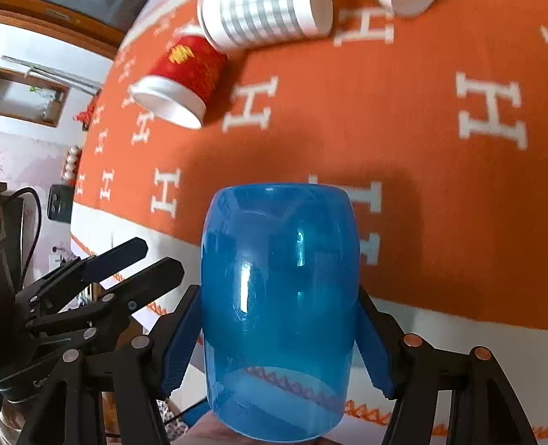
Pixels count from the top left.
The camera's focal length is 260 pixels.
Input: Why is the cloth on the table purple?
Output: It's not purple; it's orange with white patterns.
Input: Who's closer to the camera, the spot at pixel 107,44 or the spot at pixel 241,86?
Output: The spot at pixel 241,86.
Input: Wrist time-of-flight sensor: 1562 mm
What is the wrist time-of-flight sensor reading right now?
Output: The wrist time-of-flight sensor reads 1562 mm.
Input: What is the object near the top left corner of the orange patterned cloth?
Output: A red patterned cup
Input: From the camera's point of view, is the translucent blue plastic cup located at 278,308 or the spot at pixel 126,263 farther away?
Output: The spot at pixel 126,263.
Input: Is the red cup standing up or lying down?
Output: The red cup is lying on its side.
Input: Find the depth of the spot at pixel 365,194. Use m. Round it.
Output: Around 0.14 m.
